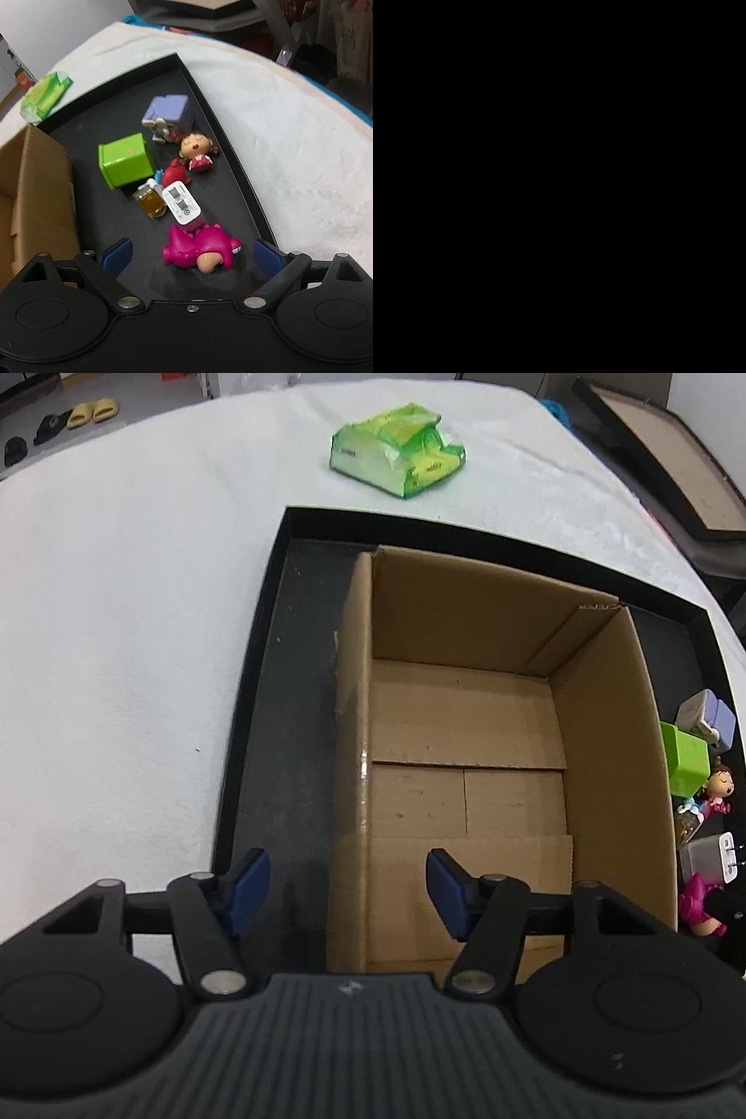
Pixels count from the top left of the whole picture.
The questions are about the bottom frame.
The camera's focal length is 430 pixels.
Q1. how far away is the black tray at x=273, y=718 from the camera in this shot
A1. 25.0cm

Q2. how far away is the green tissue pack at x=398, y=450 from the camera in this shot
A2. 31.0cm

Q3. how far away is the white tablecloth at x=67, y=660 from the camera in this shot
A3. 25.1cm

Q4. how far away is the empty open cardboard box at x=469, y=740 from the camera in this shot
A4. 25.0cm

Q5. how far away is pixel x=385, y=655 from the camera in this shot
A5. 25.5cm

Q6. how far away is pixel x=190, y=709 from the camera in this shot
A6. 24.9cm

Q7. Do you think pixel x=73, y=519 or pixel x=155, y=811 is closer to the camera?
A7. pixel x=155, y=811

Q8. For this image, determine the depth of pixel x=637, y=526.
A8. 39.0cm

